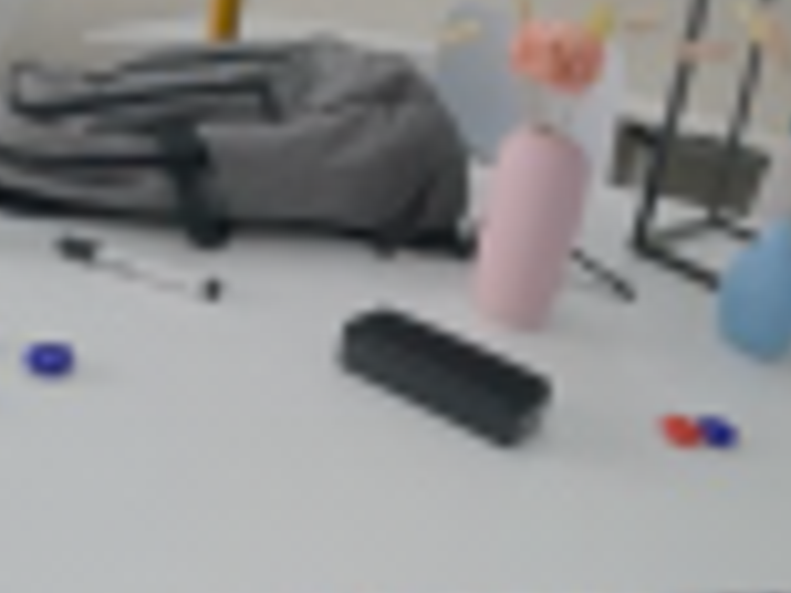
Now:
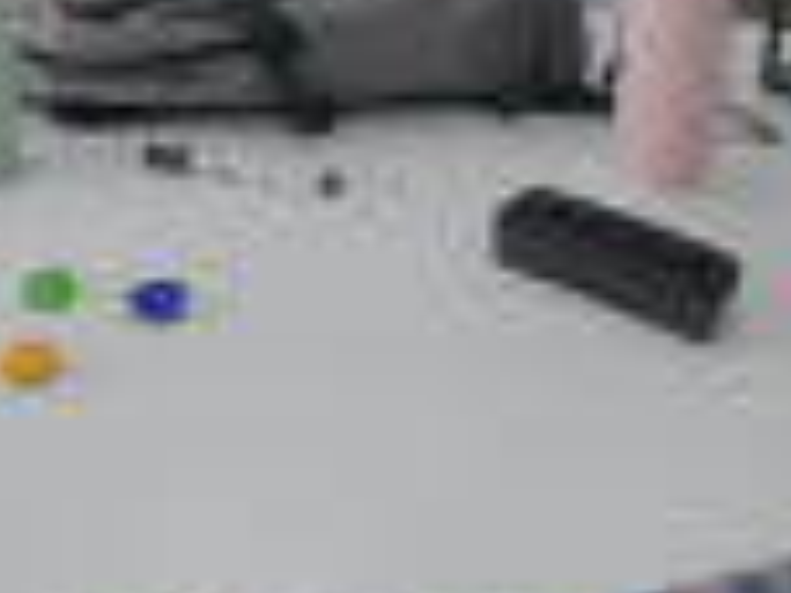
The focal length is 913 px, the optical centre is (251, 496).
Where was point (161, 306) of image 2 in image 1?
[52, 365]
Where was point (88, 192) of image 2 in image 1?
[5, 266]
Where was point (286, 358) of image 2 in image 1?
[147, 419]
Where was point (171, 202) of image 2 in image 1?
[75, 285]
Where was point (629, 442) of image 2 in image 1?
[422, 513]
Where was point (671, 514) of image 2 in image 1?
[446, 569]
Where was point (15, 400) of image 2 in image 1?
out of view
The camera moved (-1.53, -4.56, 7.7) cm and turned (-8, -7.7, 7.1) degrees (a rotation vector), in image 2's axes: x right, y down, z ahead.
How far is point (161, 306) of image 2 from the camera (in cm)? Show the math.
Match in image 1: (52, 365)
Lens distortion: small
With the camera's turn undone = (52, 365) rotated by (8, 7.7, -7.1) degrees = (151, 254)
Disparity in y = 254 - 306 = -52 px
Pixels from centre = 254 - 496 = -242 px
Depth = (focal length * move down - pixels from centre * move ahead) / disparity = (913 * (-4.56) - (-242) * 7.7) / (-52) = (-4163.28 - (-1863.4)) / (-52) = -2299.88 / (-52) = 44.2 cm
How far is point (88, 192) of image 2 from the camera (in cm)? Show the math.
Match in image 1: (5, 266)
Lens distortion: too large to triangulate
Depth: about 58.3 cm
